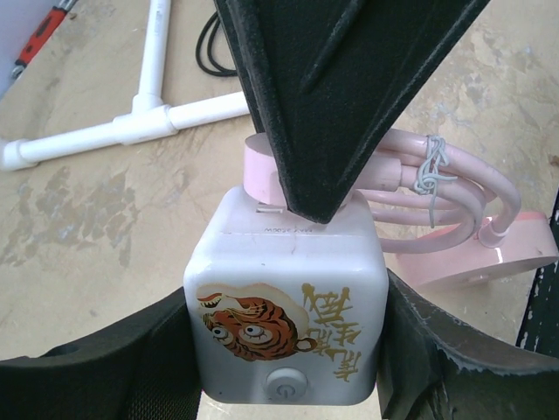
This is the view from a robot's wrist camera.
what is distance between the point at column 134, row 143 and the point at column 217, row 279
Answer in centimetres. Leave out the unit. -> 40.7
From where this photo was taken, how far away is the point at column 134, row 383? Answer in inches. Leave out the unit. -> 3.1
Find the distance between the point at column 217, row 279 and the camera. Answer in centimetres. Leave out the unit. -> 9.9
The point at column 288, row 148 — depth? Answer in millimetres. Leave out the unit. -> 95
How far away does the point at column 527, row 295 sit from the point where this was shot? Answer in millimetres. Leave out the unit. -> 283
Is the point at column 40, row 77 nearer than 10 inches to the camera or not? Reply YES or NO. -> NO.
